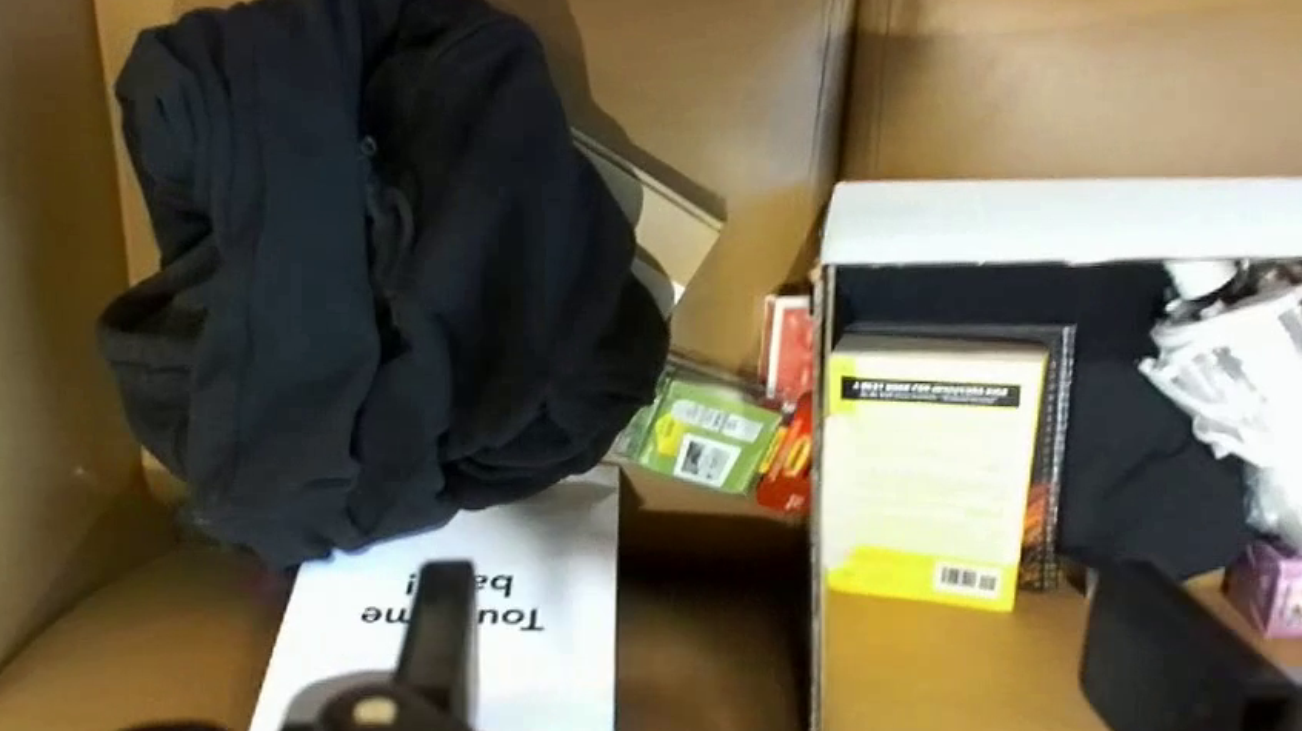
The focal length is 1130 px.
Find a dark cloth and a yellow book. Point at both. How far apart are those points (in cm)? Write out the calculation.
Dark cloth: at (383, 345), depth ≈ 70.5 cm
Yellow book: at (931, 399), depth ≈ 76.4 cm
Gap in the image plane ≈ 36.2 cm
Depth gap = 76.4 − 70.5 = 5.9 cm
Distance = √(gap in the image plane² + depth gap²) = √(36.2² + 5.9²) = 36.7 cm
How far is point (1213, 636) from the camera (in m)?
0.13
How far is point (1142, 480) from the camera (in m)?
0.78
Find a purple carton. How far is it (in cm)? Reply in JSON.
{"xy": [1293, 591], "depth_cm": 76.5}
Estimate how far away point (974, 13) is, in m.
0.78
